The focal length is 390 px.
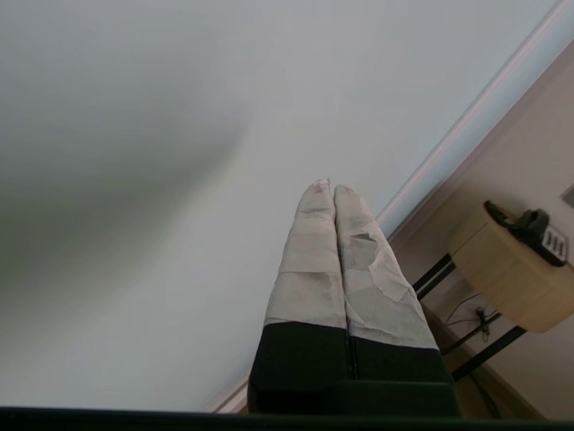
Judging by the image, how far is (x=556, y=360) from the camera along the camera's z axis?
1.31 metres

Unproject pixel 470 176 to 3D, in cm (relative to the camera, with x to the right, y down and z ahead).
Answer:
(65.1, -13.9, 135.1)

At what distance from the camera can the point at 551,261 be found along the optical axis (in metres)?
1.07

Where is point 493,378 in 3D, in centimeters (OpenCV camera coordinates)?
(79.0, 62.3, 144.3)

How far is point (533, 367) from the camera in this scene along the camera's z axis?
1.36m

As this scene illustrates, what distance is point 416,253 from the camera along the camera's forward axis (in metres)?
1.53

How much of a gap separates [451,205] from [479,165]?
0.18m

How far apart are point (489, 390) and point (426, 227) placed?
25.21 inches

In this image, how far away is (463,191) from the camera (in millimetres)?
1377

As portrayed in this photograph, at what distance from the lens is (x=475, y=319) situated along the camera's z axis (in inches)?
57.48

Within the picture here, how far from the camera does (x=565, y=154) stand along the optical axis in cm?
117.4

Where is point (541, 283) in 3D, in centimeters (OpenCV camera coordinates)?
(67.6, 18.0, 100.1)

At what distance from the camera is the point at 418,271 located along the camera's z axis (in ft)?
5.05

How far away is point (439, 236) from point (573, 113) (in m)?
0.58

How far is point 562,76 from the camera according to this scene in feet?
3.73
